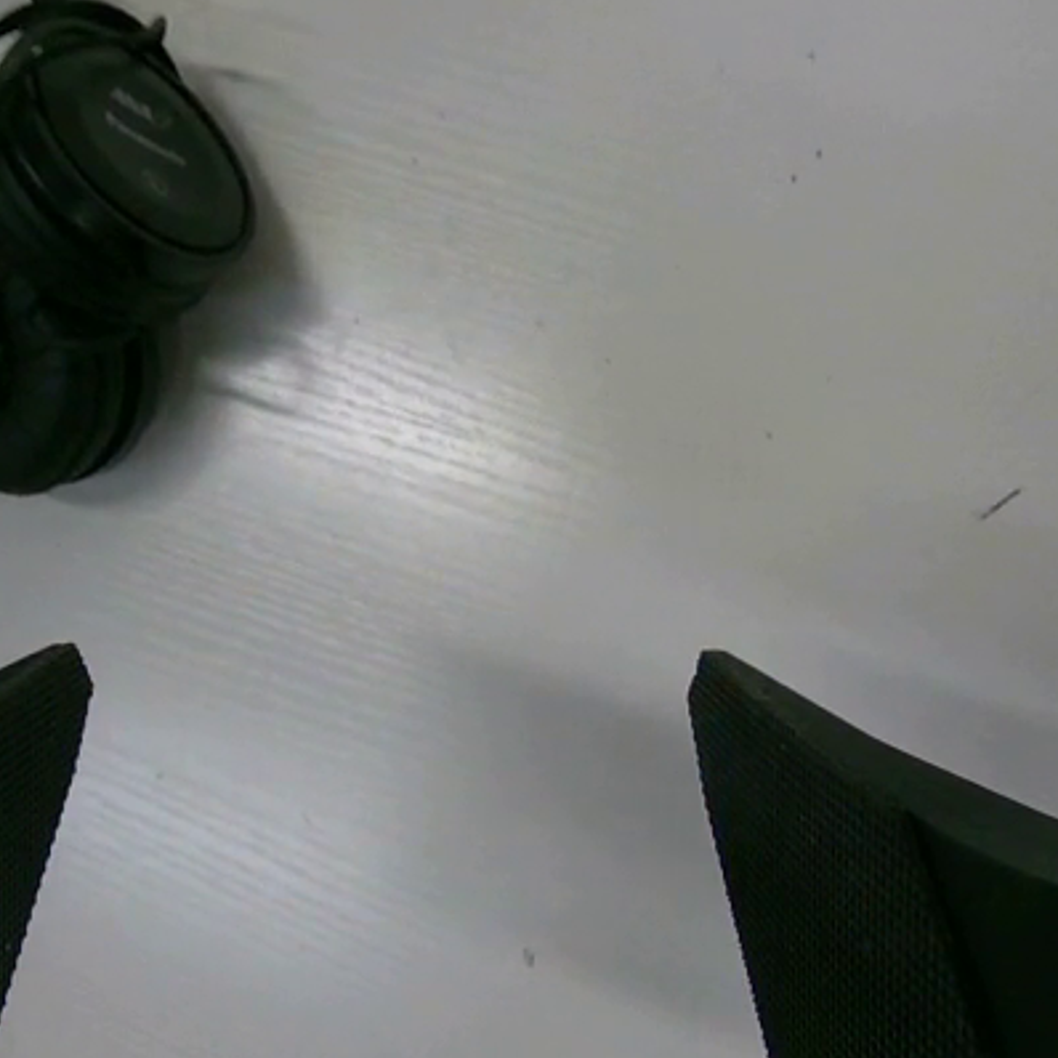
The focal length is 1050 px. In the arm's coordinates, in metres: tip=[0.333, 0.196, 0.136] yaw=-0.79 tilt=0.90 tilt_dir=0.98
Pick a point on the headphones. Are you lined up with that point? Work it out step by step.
Headphones: pixel (102, 190)
Where the gripper would land, going straight down: (519, 620)
Error right in the image ≈ -0.080 m
Error up in the image ≈ 0.094 m
Image right, in the arm's axes = (cos(yaw), sin(yaw)) = (cos(-0.79), sin(-0.79)) = (0.704, -0.710)
Image up, in the arm's axes = (-sin(yaw), cos(yaw)) = (0.710, 0.704)
Move = error right · image right + error up · image up = -0.080 · (0.704, -0.710) + 0.094 · (0.710, 0.704) = (0.010, 0.123) m
Target = tip + move = (0.333, 0.196) + (0.010, 0.123) = (0.343, 0.319) m
Length of the move = √(0.010² + 0.123²) = 0.123 m
Lined up (within 0.02 m)? 0.123 ≥ 0.02, so no
